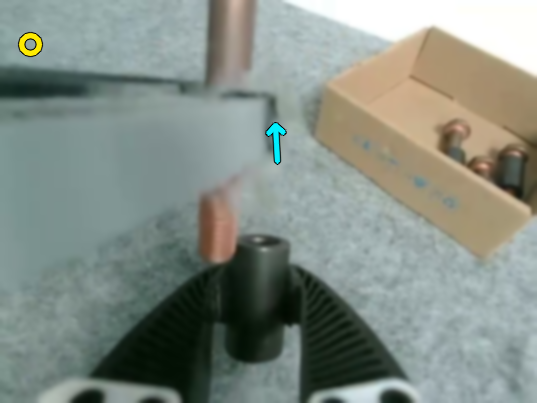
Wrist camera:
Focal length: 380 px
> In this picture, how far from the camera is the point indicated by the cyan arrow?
84 millimeters
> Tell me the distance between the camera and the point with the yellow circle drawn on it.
344 millimeters
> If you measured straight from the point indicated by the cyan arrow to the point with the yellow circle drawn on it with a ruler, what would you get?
366 millimeters
